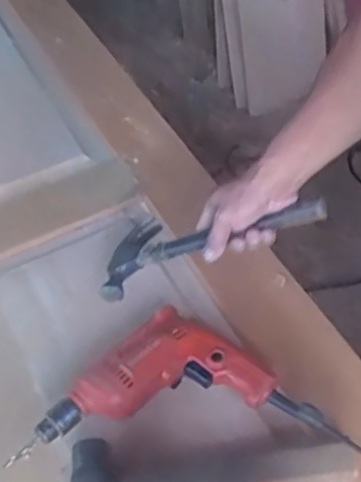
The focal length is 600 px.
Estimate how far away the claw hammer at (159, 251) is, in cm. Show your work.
Edges: (99, 291), (325, 201)
Real span across the line of sight ≈ 28.9 cm
Apparent span = √((325 − 99)² + (291 − 201)²) = 243 px
Depth = focal length × real span ÷ apparent span = 600 × 28.9 ÷ 243 = 71.4 cm
